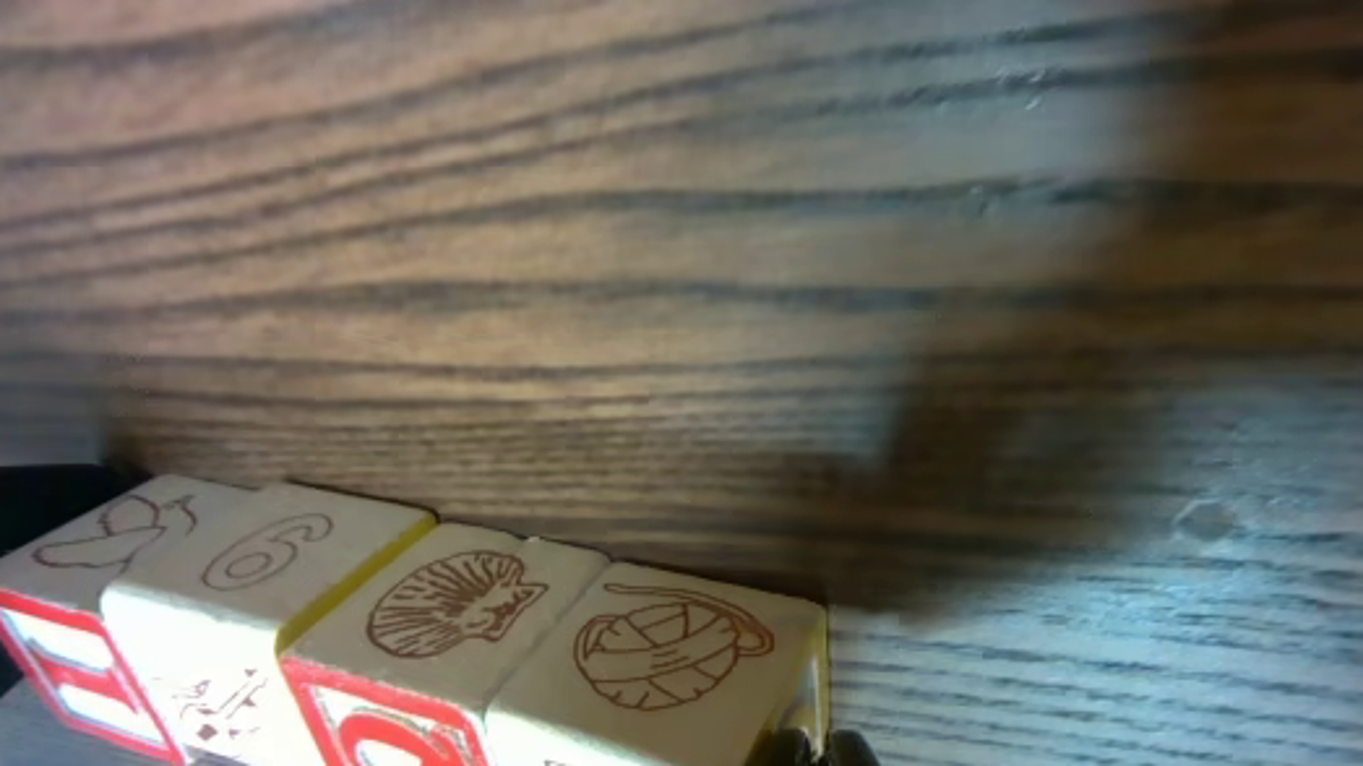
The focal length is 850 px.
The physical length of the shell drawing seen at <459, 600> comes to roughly 2.2 centimetres.
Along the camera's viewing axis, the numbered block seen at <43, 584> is 11.8 centimetres out.
